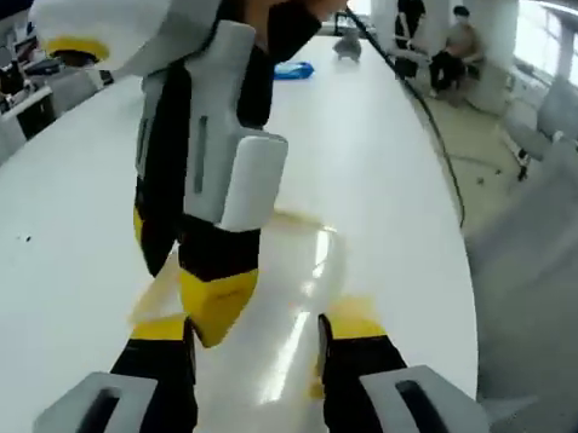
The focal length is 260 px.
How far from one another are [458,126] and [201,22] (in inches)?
122.07

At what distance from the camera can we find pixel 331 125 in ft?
1.437

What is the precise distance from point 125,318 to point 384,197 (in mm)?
318

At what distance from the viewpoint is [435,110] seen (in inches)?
99.69

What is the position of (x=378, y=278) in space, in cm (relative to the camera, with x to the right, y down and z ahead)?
(8.6, 6.0, 23.1)

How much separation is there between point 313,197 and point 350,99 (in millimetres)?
347

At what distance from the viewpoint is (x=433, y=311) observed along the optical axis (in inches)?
7.95

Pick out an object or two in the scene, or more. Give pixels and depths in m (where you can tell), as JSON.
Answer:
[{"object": "white table", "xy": [44, 232], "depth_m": 0.256}, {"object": "clear plastic container", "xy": [292, 269]}, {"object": "dark cable", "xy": [433, 123]}]

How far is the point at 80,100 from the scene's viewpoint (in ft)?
4.867

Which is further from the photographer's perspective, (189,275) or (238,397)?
(238,397)

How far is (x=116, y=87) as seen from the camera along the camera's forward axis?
2.604ft

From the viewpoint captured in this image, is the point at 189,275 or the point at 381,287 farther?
the point at 381,287

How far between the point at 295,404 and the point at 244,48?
0.212 m

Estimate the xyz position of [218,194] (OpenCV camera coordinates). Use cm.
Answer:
(-2.0, -0.6, 7.1)

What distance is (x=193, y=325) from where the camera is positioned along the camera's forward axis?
3.81 inches

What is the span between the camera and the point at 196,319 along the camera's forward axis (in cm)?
9.3

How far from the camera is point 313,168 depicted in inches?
13.67

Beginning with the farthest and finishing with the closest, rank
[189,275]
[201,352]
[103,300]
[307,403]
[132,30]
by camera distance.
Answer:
[103,300]
[201,352]
[307,403]
[189,275]
[132,30]
